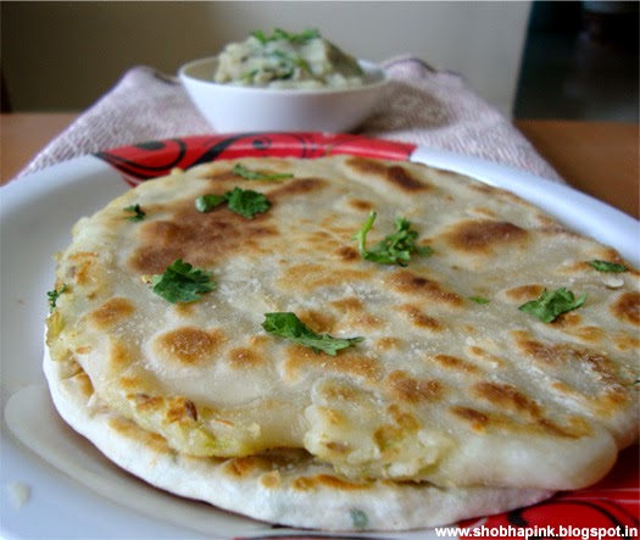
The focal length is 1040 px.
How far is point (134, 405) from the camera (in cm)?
32.0
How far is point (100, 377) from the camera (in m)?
0.33
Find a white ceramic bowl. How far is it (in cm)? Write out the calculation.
Pixel: (280, 101)
Opposite edges: (190, 96), (376, 104)
Size in the image = sqrt((376 - 190)^2 + (104 - 96)^2) = 186 px
True size: about 9.4 cm
Depth = focal length * true size / size in the image = 1040 * 9.4 / 186 = 52.6 cm
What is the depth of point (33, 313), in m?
0.37
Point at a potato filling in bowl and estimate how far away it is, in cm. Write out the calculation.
Pixel: (288, 62)
Opposite edges: (218, 59), (359, 65)
Size in the image = sqrt((359 - 218)^2 + (65 - 59)^2) = 141 px
True size: about 7.5 cm
Depth = focal length * true size / size in the image = 1040 * 7.5 / 141 = 55.3 cm
